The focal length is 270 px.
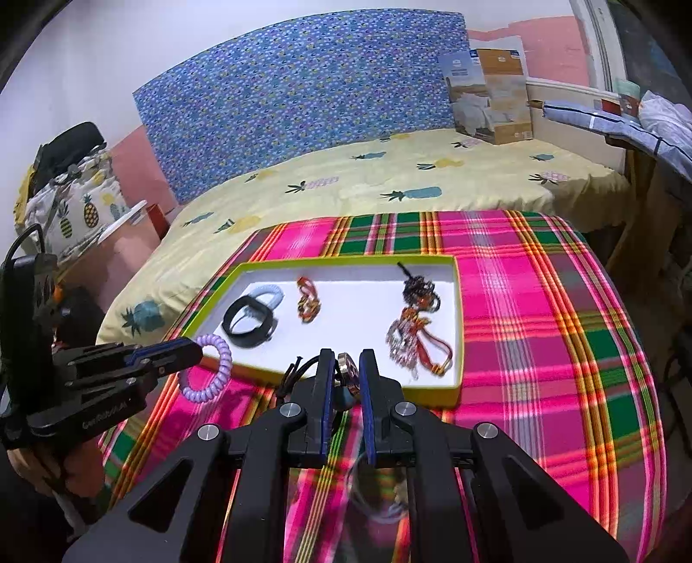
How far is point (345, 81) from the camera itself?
1.08 m

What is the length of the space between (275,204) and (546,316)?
0.83 metres

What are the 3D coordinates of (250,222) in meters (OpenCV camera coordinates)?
(-0.290, -0.209, 0.765)

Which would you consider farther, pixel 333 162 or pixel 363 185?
pixel 333 162

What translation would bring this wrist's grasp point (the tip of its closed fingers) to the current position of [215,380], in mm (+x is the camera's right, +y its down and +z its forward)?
(-89, 25, 30)

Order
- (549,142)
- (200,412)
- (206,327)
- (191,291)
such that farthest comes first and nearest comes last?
(549,142) > (191,291) > (206,327) > (200,412)

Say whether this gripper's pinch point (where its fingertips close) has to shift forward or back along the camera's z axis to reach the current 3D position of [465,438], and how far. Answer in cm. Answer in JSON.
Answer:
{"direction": "back", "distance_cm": 6.5}

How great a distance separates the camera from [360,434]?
17.6 centimetres

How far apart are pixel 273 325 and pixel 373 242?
0.18m

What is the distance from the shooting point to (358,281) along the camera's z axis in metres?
0.31

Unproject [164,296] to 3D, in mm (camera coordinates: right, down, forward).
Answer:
(-459, 14, 567)

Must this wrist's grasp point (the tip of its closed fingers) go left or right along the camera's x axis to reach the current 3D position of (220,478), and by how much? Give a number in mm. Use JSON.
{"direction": "left", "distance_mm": 36}

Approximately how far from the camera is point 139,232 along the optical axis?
2.936 ft

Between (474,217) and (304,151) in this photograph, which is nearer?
(474,217)

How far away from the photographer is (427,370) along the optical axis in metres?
0.20

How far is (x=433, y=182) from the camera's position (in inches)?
27.77

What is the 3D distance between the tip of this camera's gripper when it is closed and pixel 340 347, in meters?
0.11

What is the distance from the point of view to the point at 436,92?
115.3cm

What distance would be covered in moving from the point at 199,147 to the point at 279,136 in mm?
459

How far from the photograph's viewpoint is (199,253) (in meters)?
0.67

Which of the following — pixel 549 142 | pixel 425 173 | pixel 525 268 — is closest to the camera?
pixel 525 268

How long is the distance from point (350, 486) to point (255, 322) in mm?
207

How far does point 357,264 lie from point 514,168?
815mm

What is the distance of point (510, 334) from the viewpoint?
0.20m

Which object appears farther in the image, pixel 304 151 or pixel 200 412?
pixel 304 151

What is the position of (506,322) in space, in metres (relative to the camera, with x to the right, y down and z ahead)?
(0.152, 0.030, 0.216)

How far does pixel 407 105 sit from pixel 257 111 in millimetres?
819
